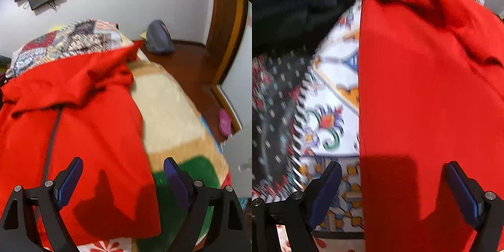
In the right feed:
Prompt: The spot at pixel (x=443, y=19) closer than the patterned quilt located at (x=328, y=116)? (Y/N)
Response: N

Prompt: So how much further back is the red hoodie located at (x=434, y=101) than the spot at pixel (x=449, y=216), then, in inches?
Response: 1.6

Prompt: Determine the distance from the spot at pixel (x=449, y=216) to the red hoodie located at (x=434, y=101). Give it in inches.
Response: 4.0

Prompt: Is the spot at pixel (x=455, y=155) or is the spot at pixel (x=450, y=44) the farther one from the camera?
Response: spot at pixel (x=450, y=44)

